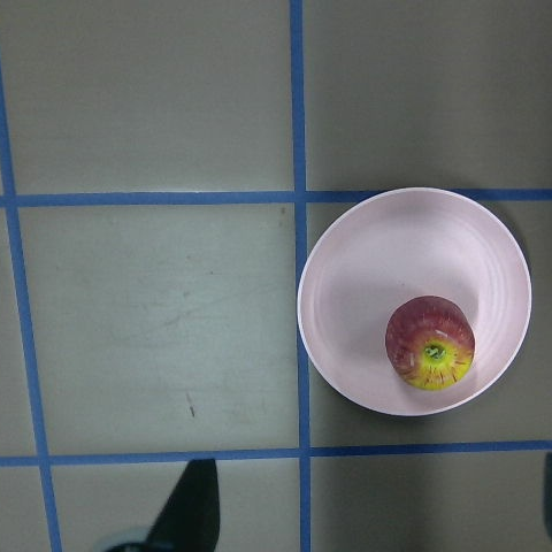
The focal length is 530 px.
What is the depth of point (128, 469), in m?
0.501
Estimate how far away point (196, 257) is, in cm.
46.1
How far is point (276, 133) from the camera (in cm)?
44.3
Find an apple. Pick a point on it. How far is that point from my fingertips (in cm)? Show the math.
Where the fingertips would meet: pixel (376, 468), depth ≈ 16.0 cm
Apple: pixel (430, 339), depth ≈ 41.2 cm
Forward = object depth - fingertip depth = 41.2 - 16.0 = 25.2 cm
Right of the fingertips ≈ 6.0 cm
Down from the fingertips ≈ -0.8 cm
Distance = sqrt(forward^2 + right^2 + down^2) = sqrt(25.2^2 + 6.0^2 + (-0.8)^2) = 25.9 cm
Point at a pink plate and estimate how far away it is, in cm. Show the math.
Position in the image: (407, 244)
Edge pixels: (298, 301), (530, 301)
Span in the image = 530 - 298 = 232 px
Actual span ≈ 19.9 cm
Distance from the camera = focal length * actual span / span in the image = 530 * 19.9 / 232 = 45.5 cm
